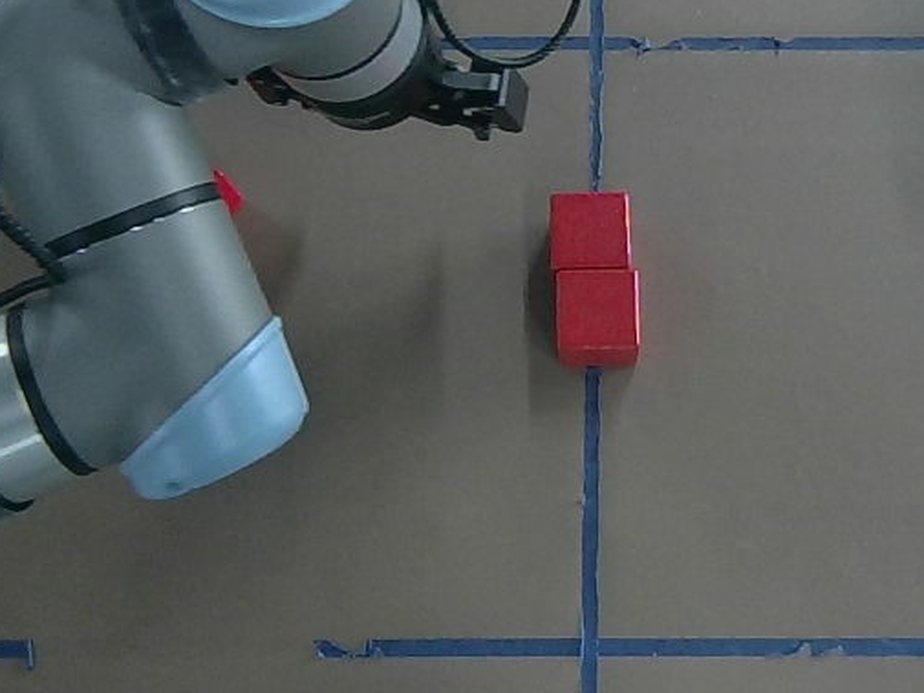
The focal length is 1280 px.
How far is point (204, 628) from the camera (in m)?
0.761
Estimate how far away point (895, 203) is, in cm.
85.5
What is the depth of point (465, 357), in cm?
81.9
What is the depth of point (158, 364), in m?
0.489
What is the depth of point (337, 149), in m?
0.870
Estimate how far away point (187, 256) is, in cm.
49.6
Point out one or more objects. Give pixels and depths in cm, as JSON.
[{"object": "red block", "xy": [588, 227], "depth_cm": 79.5}, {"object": "red block from side", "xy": [597, 309], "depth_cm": 77.9}]
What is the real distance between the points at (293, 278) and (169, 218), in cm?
34.4
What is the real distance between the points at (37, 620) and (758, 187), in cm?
51.9
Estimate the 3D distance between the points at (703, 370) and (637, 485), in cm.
8.4
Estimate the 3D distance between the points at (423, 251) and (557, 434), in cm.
15.2
